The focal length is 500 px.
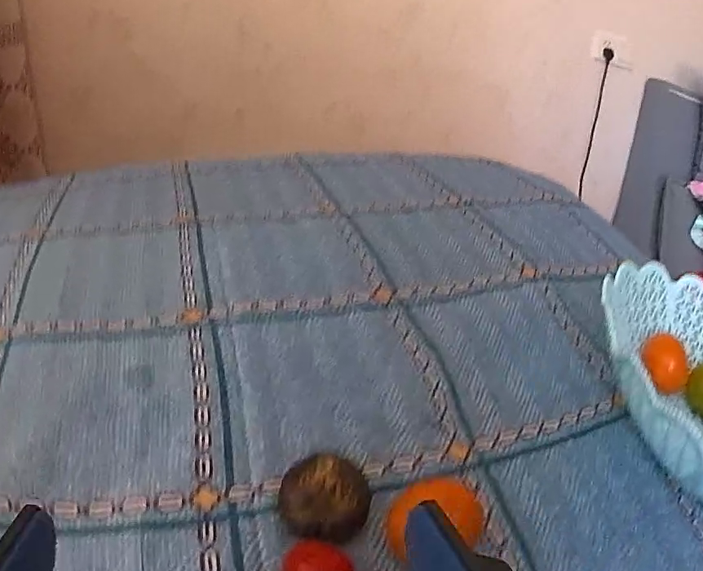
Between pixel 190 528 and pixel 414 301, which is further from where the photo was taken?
pixel 414 301

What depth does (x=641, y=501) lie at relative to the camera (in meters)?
0.221

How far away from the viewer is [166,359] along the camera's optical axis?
0.858ft

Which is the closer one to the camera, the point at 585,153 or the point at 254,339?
the point at 254,339

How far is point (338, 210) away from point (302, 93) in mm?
783

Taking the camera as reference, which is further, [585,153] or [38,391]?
[585,153]

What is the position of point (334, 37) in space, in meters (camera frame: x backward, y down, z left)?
(-1.063, -0.572, 0.008)

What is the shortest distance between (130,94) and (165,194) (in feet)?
2.390

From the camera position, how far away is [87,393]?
0.229 metres

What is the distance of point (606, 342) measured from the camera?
32.7 cm

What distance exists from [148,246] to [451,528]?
12.54 inches

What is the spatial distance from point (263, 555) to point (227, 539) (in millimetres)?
17

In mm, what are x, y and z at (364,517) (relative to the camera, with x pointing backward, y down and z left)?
(-189, 93, -9)

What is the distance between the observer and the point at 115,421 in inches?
8.63

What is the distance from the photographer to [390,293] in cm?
34.0

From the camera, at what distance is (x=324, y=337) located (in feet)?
0.969

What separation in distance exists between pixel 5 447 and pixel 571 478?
28.7 centimetres

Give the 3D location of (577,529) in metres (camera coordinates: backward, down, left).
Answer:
(-0.206, 0.109, -0.117)

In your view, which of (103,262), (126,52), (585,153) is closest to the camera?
(103,262)

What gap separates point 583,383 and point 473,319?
85 millimetres

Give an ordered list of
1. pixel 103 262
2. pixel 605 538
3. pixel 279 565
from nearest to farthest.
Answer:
pixel 279 565 < pixel 605 538 < pixel 103 262

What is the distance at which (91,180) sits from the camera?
0.465 meters

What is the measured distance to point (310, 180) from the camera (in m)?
0.495
